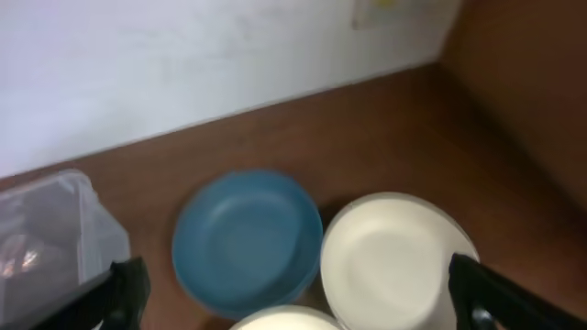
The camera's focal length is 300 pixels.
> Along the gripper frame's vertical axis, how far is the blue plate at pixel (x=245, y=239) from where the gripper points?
down by 21.7 cm
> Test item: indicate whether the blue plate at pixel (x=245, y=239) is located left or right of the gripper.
left
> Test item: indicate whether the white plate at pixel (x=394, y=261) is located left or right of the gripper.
right
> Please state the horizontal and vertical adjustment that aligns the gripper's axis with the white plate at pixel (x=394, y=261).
right by 14.6 cm; down by 23.0 cm
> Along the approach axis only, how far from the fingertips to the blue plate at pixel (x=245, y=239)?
~28.6 cm
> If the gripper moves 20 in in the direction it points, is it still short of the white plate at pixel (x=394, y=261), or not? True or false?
false
